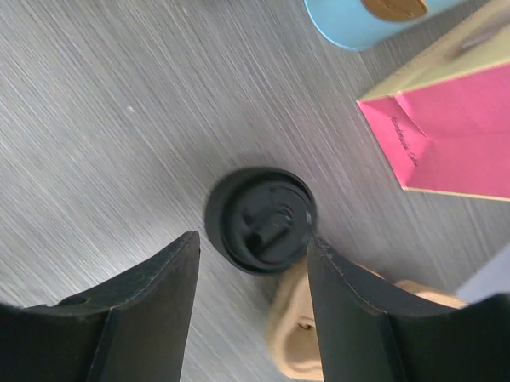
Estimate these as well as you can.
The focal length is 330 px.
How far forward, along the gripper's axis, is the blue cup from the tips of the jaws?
20.8 cm.
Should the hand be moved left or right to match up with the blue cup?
Right.
